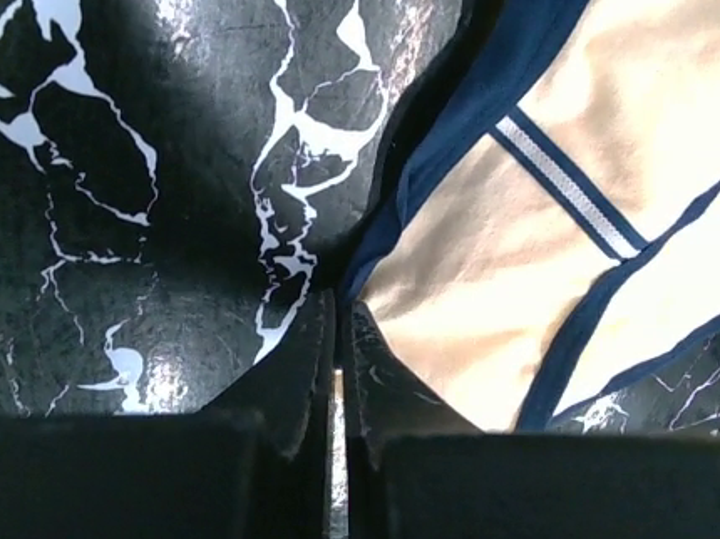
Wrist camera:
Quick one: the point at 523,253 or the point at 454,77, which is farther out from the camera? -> It would be the point at 523,253.
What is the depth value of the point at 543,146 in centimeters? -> Roughly 14.7 centimetres.
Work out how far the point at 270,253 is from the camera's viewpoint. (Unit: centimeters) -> It's about 14.0 centimetres away.
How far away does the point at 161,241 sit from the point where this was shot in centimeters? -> Estimated at 12.7 centimetres.
